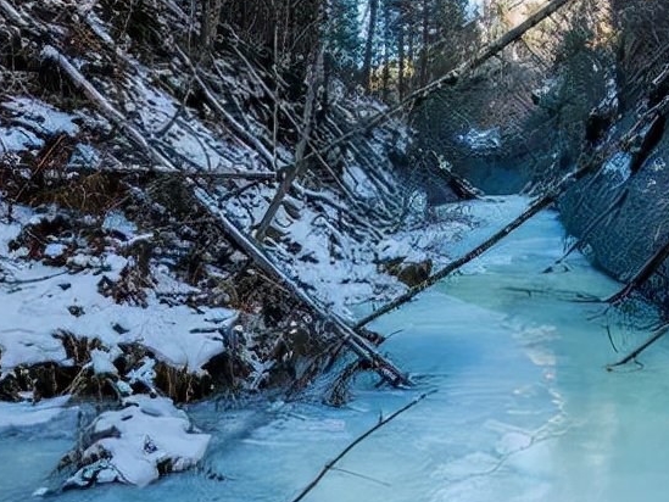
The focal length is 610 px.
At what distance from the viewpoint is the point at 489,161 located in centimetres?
3801

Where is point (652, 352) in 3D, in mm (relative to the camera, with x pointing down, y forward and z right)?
(932, 5066, 2843)

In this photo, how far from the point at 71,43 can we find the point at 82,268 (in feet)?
14.6

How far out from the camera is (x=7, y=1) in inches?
326

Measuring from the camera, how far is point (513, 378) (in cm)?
487

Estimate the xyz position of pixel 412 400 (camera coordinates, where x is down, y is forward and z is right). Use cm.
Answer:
(110, 467, 62)

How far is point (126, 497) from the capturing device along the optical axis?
345 cm

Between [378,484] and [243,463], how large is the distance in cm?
82

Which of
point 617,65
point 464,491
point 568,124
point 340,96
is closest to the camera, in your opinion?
point 464,491

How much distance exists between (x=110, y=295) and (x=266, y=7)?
14.7m

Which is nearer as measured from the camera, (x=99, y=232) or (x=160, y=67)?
(x=99, y=232)

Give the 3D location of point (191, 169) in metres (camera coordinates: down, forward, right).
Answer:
(-0.89, 6.86, -1.41)

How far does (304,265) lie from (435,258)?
10.3ft

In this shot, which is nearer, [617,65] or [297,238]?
[297,238]

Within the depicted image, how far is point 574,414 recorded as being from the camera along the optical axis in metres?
4.01

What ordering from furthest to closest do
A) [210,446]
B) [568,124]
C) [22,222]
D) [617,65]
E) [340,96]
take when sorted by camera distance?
[568,124] → [340,96] → [617,65] → [22,222] → [210,446]

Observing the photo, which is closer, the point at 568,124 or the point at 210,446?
the point at 210,446

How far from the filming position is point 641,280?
460 cm

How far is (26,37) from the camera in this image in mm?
7371

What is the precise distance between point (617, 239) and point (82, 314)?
6529 millimetres

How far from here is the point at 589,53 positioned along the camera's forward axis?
18.6m

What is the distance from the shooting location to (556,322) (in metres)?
6.46

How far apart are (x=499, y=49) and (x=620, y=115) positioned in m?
8.52
